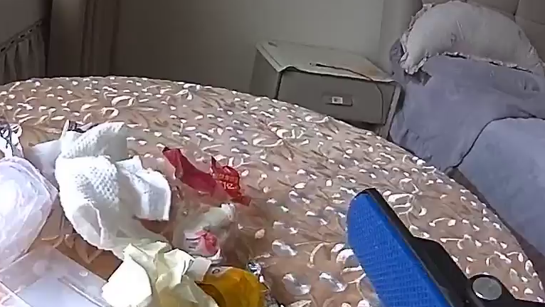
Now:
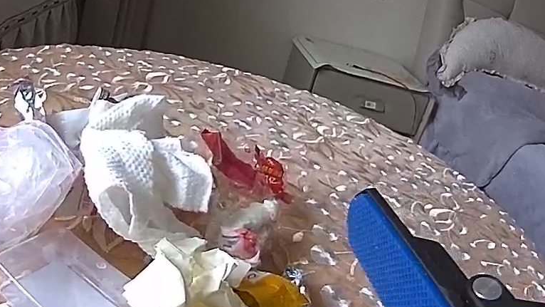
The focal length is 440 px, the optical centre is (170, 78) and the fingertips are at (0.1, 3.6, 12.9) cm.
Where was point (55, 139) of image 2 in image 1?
[33, 171]
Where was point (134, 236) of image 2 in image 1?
[106, 245]
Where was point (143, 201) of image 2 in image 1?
[111, 215]
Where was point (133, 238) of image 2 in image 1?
[106, 247]
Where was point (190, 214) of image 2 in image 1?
[154, 223]
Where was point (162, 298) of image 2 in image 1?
[132, 293]
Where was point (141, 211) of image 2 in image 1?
[110, 224]
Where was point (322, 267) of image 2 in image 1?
[283, 258]
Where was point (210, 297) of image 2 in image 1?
[174, 290]
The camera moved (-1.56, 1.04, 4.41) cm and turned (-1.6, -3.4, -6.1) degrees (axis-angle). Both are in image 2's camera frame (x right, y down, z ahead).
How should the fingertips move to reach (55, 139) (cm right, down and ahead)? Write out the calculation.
Match in image 1: (33, 171)
Lens distortion: small
Corrected for the turn = (33, 171) rotated by (1.6, 3.4, 6.1) degrees = (54, 143)
Shift in y = 143 − 139 = 4 px, too small to triangulate
Depth ≈ 24.3 cm
Right of the camera ≈ -6.5 cm
Down from the camera ≈ 3.4 cm
From the fingertips = (right, down, depth) − fingertips = (-6.5, 3.4, 24.3) − (0.1, 3.6, 12.9) = (-6.6, -0.2, 11.4) cm
Would the fingertips close on that exact spot? no
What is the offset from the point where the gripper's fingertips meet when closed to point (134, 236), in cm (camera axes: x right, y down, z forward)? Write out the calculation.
Match in image 1: (106, 245)
Lens distortion: too large to triangulate
Depth ≈ 21.0 cm
Right of the camera ≈ -1.8 cm
Down from the camera ≈ 7.9 cm
From the fingertips = (right, down, depth) − fingertips = (-1.8, 7.9, 21.0) − (0.1, 3.6, 12.9) = (-1.9, 4.3, 8.1) cm
Would the fingertips close on that exact spot? no
